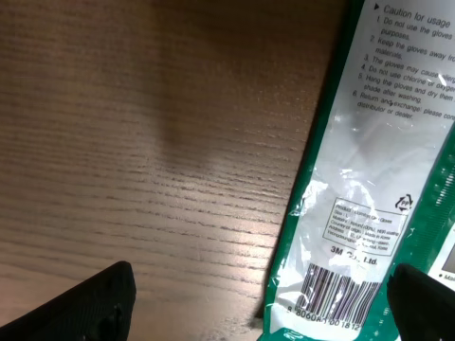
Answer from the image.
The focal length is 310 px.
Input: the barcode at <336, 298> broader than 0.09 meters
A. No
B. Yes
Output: A
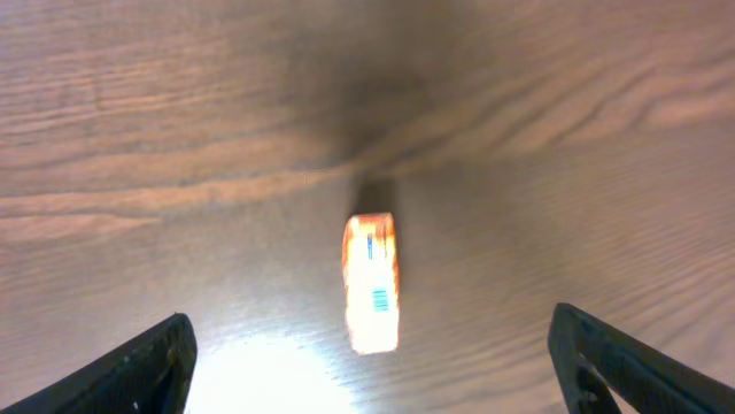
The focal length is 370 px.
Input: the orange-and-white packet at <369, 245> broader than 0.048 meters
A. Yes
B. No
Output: B
